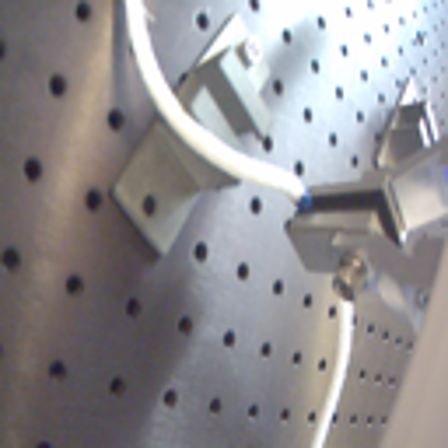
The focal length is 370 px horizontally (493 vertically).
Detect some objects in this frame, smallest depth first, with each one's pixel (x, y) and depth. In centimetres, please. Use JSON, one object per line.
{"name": "gray metal bracket", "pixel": [159, 187], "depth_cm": 14.1}
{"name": "metal connector block", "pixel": [414, 127], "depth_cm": 23.4}

